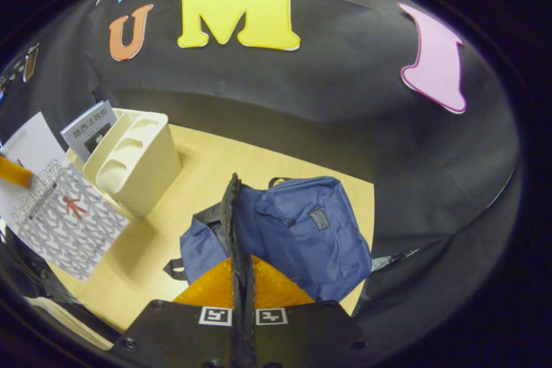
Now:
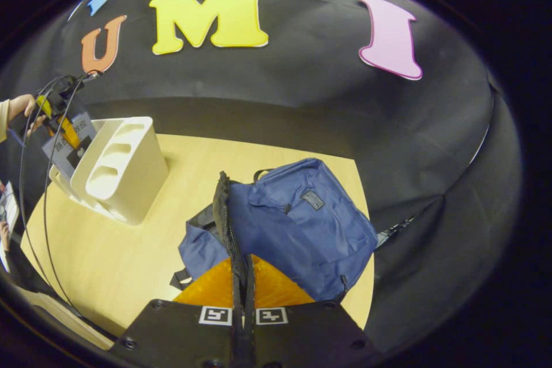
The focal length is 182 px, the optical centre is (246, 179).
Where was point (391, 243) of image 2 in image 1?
[389, 269]
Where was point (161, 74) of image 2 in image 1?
[185, 68]
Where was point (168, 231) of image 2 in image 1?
[169, 229]
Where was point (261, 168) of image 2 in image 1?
[277, 176]
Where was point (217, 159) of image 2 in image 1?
[232, 161]
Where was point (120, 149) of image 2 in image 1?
[133, 144]
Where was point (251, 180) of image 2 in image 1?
[264, 186]
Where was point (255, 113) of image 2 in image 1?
[277, 121]
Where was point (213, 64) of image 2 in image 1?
[238, 64]
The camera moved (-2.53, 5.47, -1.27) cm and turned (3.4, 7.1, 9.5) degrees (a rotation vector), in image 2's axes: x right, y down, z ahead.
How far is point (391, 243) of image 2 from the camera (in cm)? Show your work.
Match in image 1: (389, 269)
Lens distortion: too large to triangulate
Depth by eye: about 51.6 cm
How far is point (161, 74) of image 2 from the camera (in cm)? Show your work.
Match in image 1: (185, 68)
Lens distortion: too large to triangulate
Depth by eye: about 40.4 cm
